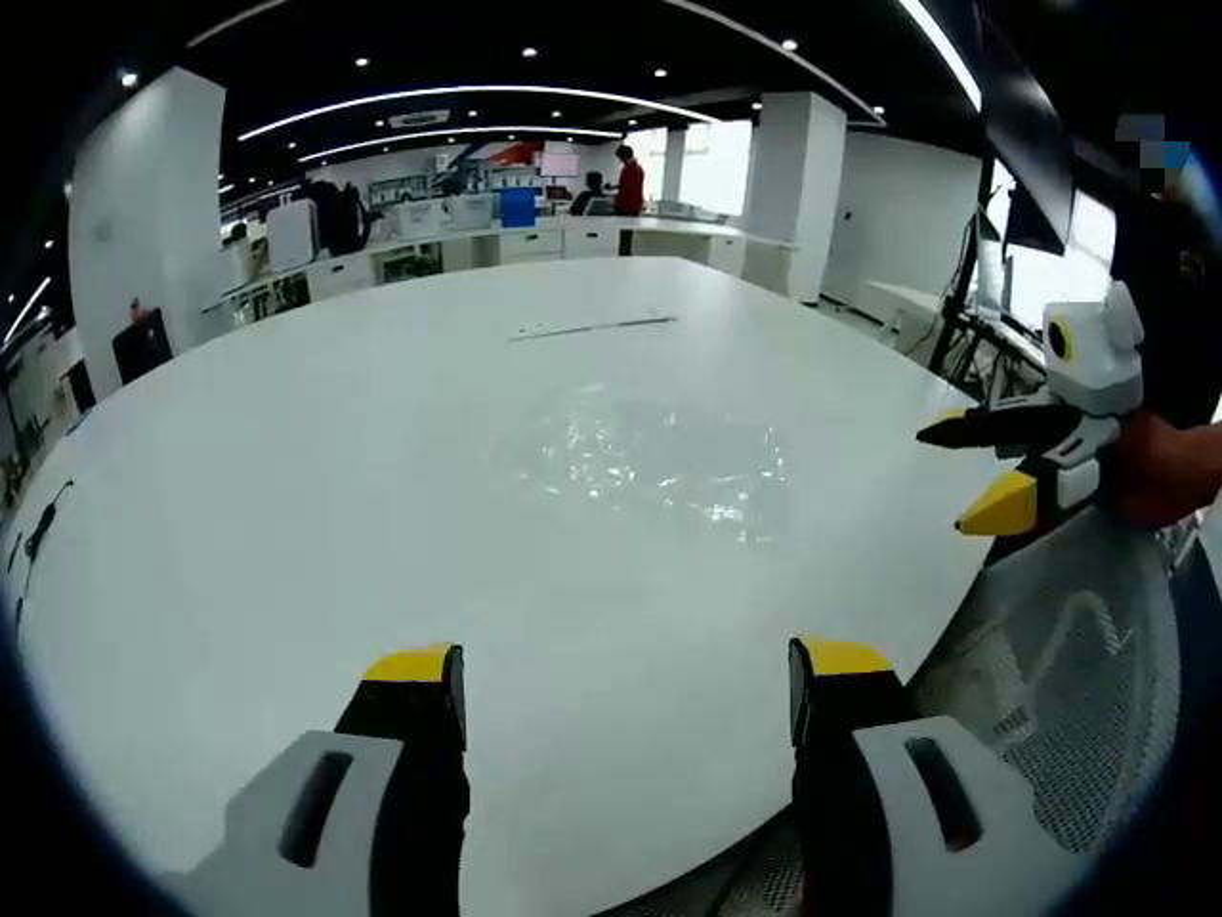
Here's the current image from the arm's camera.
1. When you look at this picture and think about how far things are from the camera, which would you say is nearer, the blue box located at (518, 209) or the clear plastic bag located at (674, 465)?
the clear plastic bag
